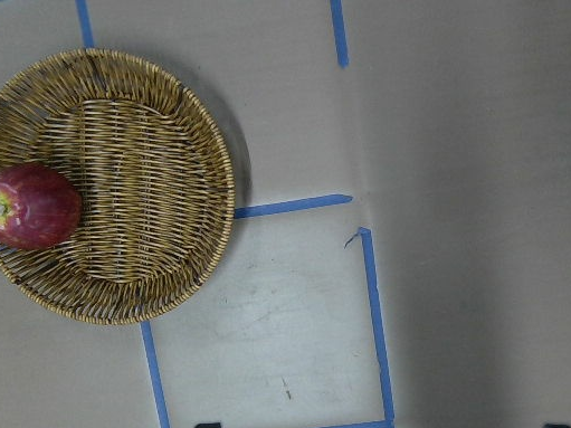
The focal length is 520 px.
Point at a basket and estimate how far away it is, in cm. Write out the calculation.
Position in the image: (136, 190)
Edges: (69, 51), (136, 321)
Size in pixels = √((136 - 69)² + (321 - 51)²) = 278 px
Physical size ≈ 25.0 cm
Depth = focal length × physical size / size in pixels = 520 × 25.0 / 278 = 46.8 cm
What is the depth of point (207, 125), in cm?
46.5
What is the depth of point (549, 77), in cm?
47.5
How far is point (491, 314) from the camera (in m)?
0.51
